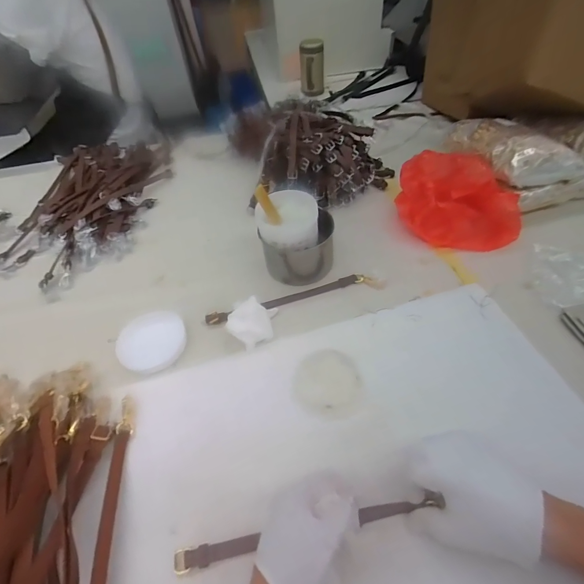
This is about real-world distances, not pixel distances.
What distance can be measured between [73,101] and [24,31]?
21.3cm

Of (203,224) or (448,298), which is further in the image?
(203,224)

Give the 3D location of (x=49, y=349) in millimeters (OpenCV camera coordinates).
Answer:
(-426, 100, 603)

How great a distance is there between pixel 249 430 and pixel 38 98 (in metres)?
1.343

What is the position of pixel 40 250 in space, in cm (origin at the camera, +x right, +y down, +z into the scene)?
(-57.0, -9.3, 77.8)

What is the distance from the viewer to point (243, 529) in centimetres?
39.5

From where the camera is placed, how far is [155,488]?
435 mm

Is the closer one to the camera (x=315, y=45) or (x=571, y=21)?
(x=571, y=21)

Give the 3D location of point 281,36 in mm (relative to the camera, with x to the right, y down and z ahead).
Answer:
(-42, -982, 1322)

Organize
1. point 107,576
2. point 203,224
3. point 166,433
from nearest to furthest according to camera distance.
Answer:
point 107,576, point 166,433, point 203,224

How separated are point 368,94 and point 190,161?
730 millimetres

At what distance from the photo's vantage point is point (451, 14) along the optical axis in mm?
1014

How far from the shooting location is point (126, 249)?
76.0 centimetres

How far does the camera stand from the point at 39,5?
102.5 centimetres

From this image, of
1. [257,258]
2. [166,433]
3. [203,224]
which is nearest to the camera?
[166,433]

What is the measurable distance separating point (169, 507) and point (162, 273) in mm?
450

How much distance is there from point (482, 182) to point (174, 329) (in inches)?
25.49

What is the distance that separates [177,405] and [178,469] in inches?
3.62

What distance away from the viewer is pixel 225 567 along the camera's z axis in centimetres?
37.9

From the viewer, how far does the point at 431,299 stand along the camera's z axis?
1.975 ft

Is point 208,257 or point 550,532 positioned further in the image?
point 208,257

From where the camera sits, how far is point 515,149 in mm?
717

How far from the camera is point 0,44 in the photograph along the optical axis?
1044 millimetres
